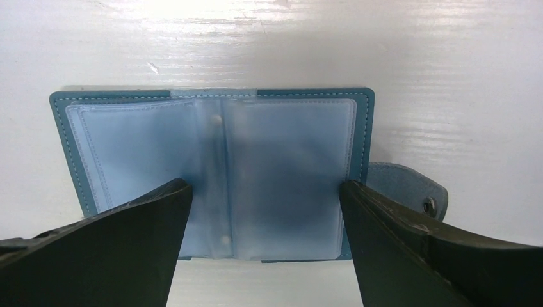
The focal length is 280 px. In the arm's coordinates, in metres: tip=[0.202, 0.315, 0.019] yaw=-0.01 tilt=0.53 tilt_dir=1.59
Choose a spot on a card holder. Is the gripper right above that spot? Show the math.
Card holder: at (264, 150)
Where the gripper would land: (264, 186)
Gap right in the picture ≈ 0.000 m
Gap up in the picture ≈ 0.021 m
Picture right, in the arm's axes = (cos(yaw), sin(yaw)) = (cos(-0.01), sin(-0.01)) = (1.000, -0.010)
Picture up, in the arm's axes = (-sin(yaw), cos(yaw)) = (0.010, 1.000)
Move = gap right · picture right + gap up · picture up = 0.000 · (1.000, -0.010) + 0.021 · (0.010, 1.000) = (0.000, 0.021) m
New position = tip + move = (0.202, 0.315) + (0.000, 0.021) = (0.202, 0.336) m
Length of the move = √(0.000² + 0.021²) = 0.021 m
Lined up (within 0.02 m)? 0.021 ≥ 0.02, so no
